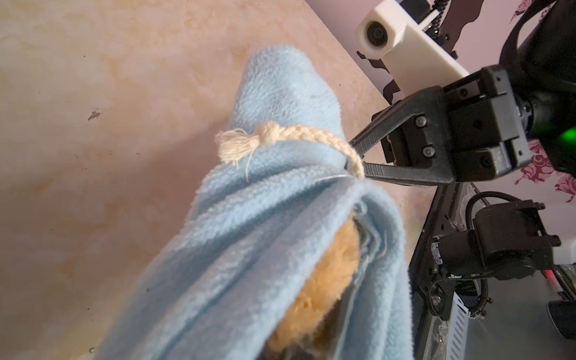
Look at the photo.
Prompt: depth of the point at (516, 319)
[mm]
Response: I'd say 518 millimetres.

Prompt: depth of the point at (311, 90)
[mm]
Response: I'd say 124 millimetres.

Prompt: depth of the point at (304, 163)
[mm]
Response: I'd say 105 millimetres.

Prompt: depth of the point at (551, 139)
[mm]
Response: I'd say 228 millimetres.

